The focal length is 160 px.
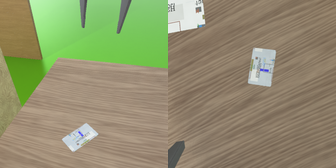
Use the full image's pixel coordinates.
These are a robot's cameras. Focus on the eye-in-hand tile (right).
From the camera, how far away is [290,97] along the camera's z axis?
364 millimetres

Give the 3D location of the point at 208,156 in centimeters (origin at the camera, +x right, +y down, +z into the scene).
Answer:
(-10.1, 17.1, 36.7)

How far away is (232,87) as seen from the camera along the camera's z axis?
37.5 centimetres

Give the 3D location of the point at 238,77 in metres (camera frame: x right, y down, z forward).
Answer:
(-0.033, -0.015, 0.376)

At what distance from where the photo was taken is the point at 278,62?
0.37 meters

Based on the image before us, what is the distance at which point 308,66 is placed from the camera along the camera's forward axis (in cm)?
36.6

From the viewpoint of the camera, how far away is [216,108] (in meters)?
0.37

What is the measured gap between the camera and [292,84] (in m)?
0.37

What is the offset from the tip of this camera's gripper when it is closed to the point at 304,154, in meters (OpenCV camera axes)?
(0.108, 0.117, 0.254)

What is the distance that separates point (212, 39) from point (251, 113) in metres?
0.20

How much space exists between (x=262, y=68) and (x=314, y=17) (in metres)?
0.17

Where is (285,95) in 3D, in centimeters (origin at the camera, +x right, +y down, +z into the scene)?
(7.6, 2.6, 36.5)

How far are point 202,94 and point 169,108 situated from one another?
91 millimetres

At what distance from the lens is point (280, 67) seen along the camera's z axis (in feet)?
1.22

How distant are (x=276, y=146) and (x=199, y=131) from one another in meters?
0.18

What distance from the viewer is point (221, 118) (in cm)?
37.2

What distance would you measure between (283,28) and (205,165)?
36.8 cm

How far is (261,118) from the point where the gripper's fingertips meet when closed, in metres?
0.27

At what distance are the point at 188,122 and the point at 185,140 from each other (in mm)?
42

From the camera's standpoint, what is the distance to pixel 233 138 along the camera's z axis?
366 mm
